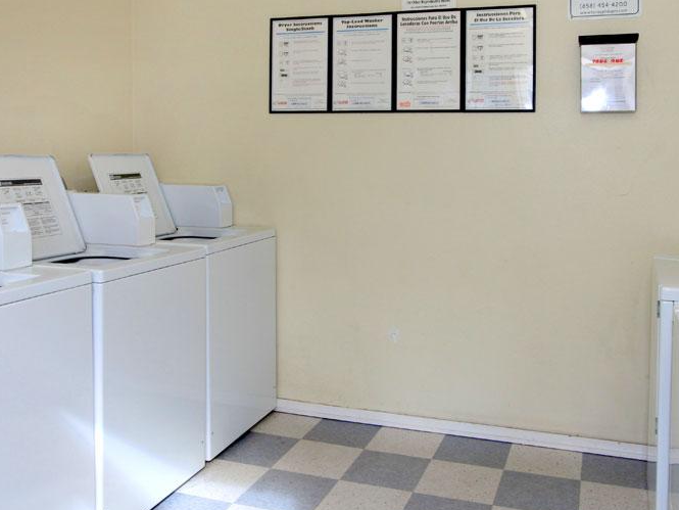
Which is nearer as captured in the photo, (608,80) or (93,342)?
(93,342)

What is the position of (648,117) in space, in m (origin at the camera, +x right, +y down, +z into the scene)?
(1.26, -0.56, 2.58)

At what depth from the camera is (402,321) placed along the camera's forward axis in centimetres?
307

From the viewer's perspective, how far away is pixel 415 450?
2894 mm

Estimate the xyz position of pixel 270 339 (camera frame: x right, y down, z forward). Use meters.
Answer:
(-0.32, 0.40, 3.22)

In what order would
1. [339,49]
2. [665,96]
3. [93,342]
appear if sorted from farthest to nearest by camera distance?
[339,49] > [665,96] > [93,342]

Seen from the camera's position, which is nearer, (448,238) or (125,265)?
(125,265)

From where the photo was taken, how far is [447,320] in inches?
117

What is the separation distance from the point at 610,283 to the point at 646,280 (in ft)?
0.48

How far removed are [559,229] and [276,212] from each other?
1.33 metres

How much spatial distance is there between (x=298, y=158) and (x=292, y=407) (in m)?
1.22

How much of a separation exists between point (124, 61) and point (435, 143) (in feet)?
5.39

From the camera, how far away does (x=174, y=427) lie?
8.32ft

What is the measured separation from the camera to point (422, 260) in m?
3.00

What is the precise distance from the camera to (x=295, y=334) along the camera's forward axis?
328cm

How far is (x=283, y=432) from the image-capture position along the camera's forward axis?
3103 mm

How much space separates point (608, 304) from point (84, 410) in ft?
6.62

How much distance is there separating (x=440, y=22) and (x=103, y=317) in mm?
1825

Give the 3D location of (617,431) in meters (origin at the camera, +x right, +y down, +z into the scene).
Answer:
(1.18, 0.75, 2.76)

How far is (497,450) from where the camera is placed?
113 inches

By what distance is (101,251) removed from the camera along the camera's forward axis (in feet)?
8.68

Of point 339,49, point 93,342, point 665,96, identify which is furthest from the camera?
point 339,49

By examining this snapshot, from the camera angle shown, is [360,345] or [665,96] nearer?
[665,96]
